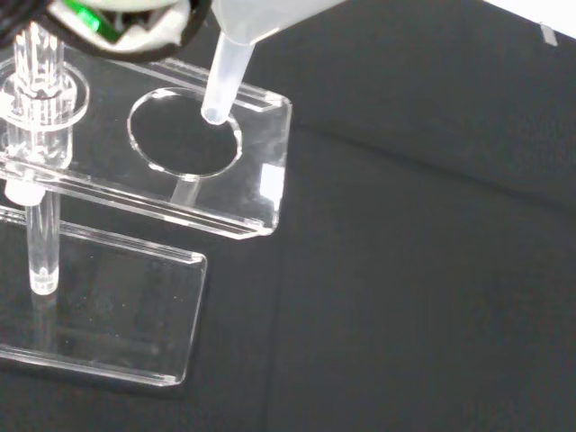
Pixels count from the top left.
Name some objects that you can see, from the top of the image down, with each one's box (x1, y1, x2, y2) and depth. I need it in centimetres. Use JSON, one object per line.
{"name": "clear glass tube", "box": [14, 22, 71, 295], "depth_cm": 19.1}
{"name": "clear acrylic rack", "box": [0, 23, 292, 386], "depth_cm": 21.0}

